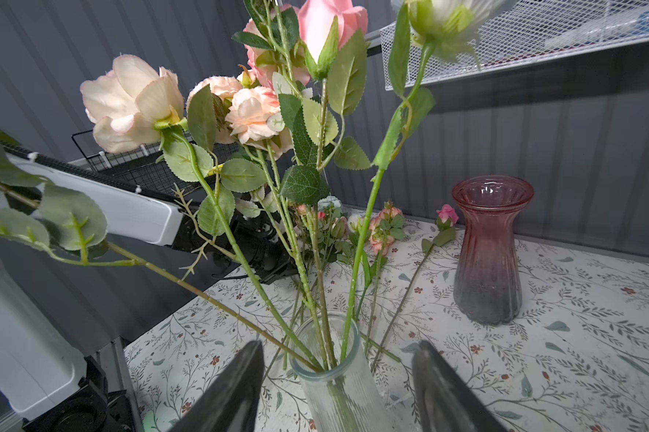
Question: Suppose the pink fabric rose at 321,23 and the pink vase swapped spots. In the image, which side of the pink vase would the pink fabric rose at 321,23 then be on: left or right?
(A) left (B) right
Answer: B

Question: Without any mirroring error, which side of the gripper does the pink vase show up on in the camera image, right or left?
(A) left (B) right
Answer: B

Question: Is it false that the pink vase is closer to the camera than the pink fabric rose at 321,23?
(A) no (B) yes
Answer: B

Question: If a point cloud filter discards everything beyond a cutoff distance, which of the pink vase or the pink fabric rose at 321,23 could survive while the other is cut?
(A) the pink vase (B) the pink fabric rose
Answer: B

